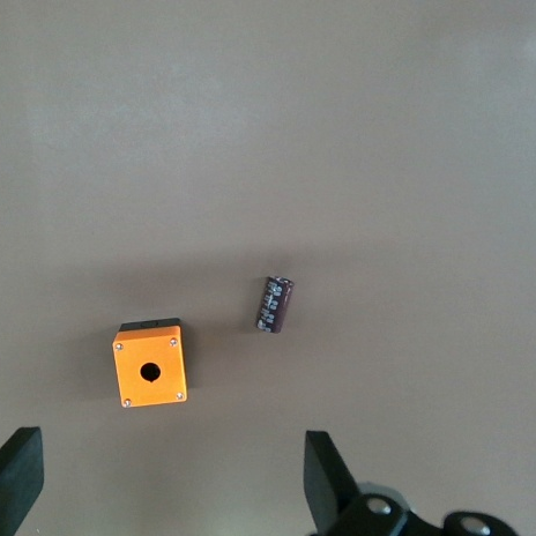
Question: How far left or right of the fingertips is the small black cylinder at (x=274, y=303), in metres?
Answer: right 0.091

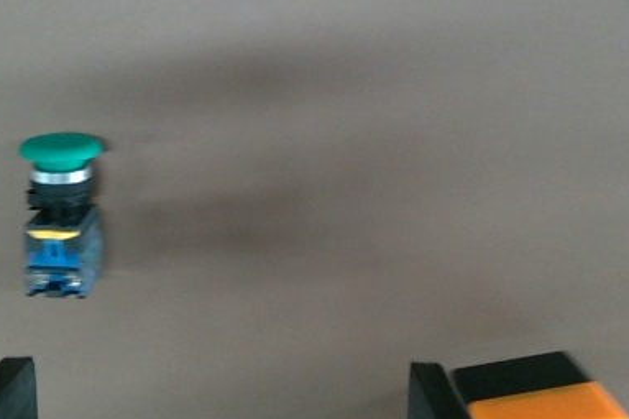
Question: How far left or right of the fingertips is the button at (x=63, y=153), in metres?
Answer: left 0.087

